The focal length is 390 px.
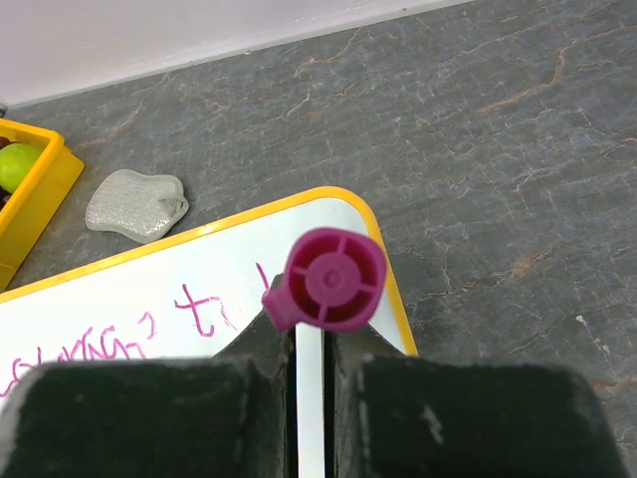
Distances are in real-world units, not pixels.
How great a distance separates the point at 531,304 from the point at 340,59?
364 mm

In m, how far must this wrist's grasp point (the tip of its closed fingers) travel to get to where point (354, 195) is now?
0.06

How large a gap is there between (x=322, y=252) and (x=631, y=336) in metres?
0.32

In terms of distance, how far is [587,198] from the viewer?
328 millimetres

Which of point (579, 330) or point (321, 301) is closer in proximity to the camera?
point (321, 301)

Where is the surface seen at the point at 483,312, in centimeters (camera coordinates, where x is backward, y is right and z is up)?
(-32.1, 13.8, -6.0)

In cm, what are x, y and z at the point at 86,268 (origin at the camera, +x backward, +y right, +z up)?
(-22.7, -13.6, -1.7)

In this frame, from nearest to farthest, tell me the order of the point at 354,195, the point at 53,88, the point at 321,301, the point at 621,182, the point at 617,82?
the point at 321,301 < the point at 354,195 < the point at 621,182 < the point at 617,82 < the point at 53,88

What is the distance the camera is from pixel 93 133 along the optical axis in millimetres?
605

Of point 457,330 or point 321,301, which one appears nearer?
point 321,301

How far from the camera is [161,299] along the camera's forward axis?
220mm

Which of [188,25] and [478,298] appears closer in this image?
[478,298]

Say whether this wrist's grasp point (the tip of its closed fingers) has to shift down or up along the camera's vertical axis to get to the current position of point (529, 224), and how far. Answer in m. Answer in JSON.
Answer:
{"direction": "up", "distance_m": 0.031}

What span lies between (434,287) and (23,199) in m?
0.52

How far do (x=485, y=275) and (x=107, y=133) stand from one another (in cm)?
56.6

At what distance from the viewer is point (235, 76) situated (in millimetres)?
547

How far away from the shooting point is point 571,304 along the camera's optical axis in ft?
0.99

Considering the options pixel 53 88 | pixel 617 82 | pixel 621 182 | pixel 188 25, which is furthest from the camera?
pixel 53 88

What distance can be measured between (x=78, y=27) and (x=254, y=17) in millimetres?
278

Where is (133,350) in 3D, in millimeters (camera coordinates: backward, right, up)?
(-228, -108, -65)

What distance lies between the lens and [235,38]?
56.7 centimetres

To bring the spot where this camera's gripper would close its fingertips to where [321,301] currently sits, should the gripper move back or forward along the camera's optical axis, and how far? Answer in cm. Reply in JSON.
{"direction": "back", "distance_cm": 7.9}

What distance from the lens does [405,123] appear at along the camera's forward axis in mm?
421

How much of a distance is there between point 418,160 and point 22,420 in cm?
39.9

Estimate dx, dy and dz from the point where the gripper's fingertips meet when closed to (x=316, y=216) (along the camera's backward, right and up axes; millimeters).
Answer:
(-45, 2, 30)

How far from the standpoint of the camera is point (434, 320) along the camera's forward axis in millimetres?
331

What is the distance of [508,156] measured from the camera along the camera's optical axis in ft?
1.21
